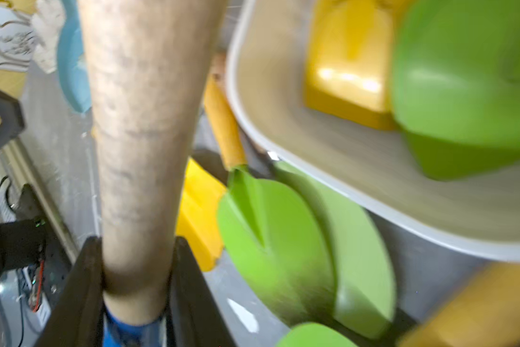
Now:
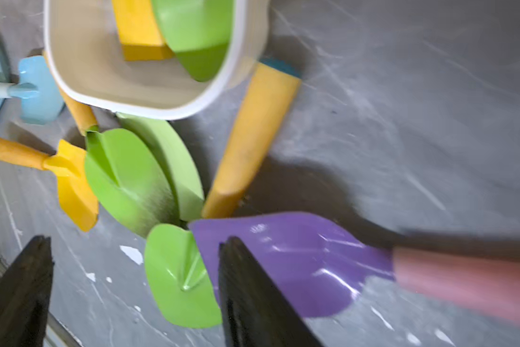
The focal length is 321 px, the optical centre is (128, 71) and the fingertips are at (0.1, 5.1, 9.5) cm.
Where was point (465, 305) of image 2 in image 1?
out of view
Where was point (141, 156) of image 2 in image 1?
[304, 227]
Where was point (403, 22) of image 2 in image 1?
out of view
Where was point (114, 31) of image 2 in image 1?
[300, 68]
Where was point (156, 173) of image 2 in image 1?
[319, 254]
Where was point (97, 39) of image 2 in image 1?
[277, 70]
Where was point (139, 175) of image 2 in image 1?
[295, 247]
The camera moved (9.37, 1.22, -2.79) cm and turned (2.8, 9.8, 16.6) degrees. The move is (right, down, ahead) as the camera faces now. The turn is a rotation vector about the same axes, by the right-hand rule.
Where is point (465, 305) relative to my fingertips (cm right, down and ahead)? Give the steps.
In image 1: out of view, so can't triangulate
Depth by eye: about 14.0 cm
Right of the camera: about 14.8 cm
Down from the camera: about 9.6 cm
From the fingertips = (right, down, depth) - fingertips = (14.8, 9.6, 14.0) - (0.1, 5.1, 9.5) = (14.7, 4.5, 4.5) cm
If I closed now, would that point be between the fingertips? no
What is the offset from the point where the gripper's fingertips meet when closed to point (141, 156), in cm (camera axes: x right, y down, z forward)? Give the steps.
In image 1: (304, 227)
Lens distortion: small
With the camera's turn undone = (304, 227) rotated by (-2.8, -9.8, -16.6) degrees = (277, 186)
Disparity in x = 277 - 141 = 136 px
Pixels from centre = 277 - 128 = 149 px
Depth = (focal length * move right - pixels from centre * move ahead) / disparity = (321 * 9.37 - 149 * (-2.79)) / 136 = (3007.77 - (-415.71)) / 136 = 3423.48 / 136 = 25.2 cm
Right of the camera: about 1.0 cm
Down from the camera: about 6.3 cm
From the fingertips = (right, down, depth) - fingertips = (1.0, 6.3, 25.2) - (0.1, 5.1, 9.5) = (0.9, 1.2, 15.7) cm
If I closed now, would that point be between the fingertips? no
